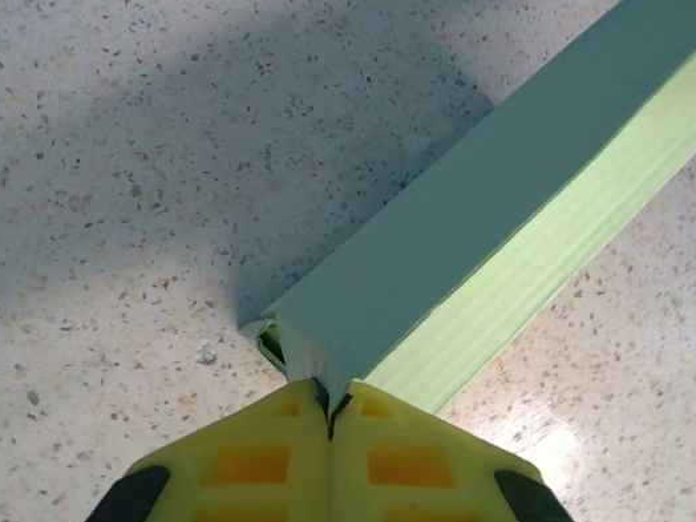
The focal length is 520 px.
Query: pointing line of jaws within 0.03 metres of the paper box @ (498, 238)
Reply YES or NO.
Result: NO
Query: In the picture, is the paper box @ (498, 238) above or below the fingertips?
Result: above
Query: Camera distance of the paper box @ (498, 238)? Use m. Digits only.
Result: 0.116
